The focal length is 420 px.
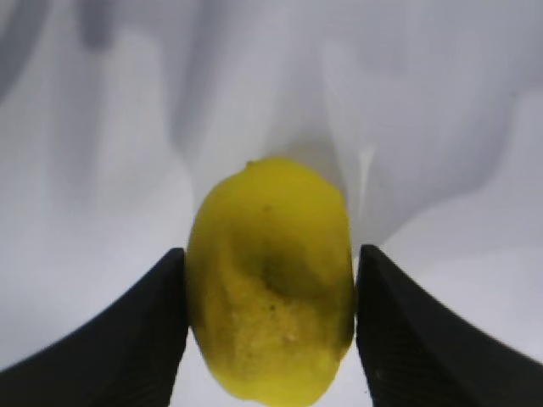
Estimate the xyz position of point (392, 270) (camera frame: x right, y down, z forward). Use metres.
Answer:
(0.029, 0.020, 0.101)

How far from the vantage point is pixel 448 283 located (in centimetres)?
13.8

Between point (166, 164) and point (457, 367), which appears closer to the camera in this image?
point (457, 367)

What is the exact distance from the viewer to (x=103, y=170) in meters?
0.142

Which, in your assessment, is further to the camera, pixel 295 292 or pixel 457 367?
pixel 295 292

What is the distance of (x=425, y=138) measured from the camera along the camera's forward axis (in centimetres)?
12.2

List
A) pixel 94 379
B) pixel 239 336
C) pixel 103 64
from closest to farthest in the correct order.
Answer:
1. pixel 94 379
2. pixel 239 336
3. pixel 103 64

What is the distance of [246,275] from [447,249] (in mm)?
73

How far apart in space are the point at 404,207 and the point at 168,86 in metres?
0.083

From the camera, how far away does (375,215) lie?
0.133m

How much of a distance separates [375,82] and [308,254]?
5.5 cm

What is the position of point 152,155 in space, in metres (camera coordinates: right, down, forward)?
(-0.040, -0.011, 0.137)

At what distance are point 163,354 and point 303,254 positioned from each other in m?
0.038

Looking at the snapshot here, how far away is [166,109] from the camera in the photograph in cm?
13.2

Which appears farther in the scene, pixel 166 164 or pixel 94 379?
pixel 166 164

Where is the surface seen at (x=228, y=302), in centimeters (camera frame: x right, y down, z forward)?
(-1.0, 2.6, 9.4)

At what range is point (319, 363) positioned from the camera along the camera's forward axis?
9.9 cm

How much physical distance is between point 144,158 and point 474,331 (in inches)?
4.20

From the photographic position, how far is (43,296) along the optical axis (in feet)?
0.538

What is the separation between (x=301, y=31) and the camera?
0.119 meters

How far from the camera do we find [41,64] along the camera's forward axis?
0.134 meters

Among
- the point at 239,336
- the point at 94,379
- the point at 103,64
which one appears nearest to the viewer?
the point at 94,379

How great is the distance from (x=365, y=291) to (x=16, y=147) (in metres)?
0.125
